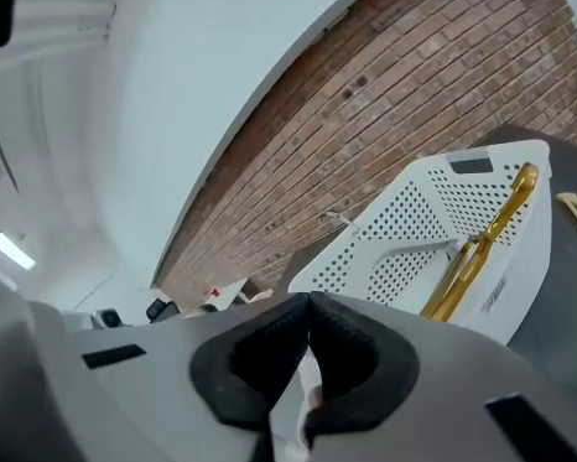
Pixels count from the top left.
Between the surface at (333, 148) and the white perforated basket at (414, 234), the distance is 51.0 cm.
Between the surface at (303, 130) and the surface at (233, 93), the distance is 32.0 cm.
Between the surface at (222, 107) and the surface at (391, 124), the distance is 67.2 cm.
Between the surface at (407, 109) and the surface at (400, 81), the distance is 10.7 cm.
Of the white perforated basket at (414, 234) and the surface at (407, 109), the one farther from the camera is the surface at (407, 109).
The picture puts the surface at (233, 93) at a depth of 59.0 cm.
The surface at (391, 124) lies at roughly 55.0 cm from the camera.
